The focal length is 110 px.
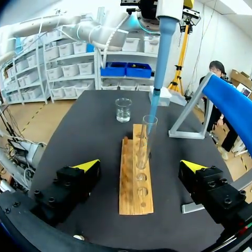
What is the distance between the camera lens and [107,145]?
37.1 centimetres

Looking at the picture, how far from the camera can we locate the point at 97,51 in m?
1.452

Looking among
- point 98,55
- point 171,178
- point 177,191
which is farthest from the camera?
point 98,55

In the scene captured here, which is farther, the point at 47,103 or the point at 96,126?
the point at 47,103

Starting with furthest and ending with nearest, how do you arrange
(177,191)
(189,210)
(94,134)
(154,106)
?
(94,134), (177,191), (189,210), (154,106)

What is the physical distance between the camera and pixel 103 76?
1.731 meters

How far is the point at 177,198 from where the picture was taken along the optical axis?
0.226m

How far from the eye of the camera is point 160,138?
0.395 meters

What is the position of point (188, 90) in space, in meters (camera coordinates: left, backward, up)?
(-1.498, -2.272, 0.863)

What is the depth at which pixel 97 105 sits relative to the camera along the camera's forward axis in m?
0.564

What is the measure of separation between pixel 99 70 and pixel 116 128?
63.70 inches

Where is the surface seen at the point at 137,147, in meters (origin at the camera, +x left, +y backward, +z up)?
(-0.027, -0.260, -0.052)

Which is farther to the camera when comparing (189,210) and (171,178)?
(171,178)

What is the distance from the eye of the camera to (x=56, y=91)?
6.222 ft

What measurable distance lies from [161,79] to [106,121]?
1.253 ft

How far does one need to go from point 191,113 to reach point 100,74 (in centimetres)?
165.7

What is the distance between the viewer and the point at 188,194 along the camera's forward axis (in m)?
0.229

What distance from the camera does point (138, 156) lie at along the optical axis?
19.7 cm

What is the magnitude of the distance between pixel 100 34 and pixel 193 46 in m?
2.433

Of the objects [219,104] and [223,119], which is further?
[223,119]

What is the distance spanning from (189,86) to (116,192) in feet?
8.907

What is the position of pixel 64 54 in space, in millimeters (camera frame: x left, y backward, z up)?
(1168, -1481, 1253)

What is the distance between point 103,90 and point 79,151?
49.8 centimetres
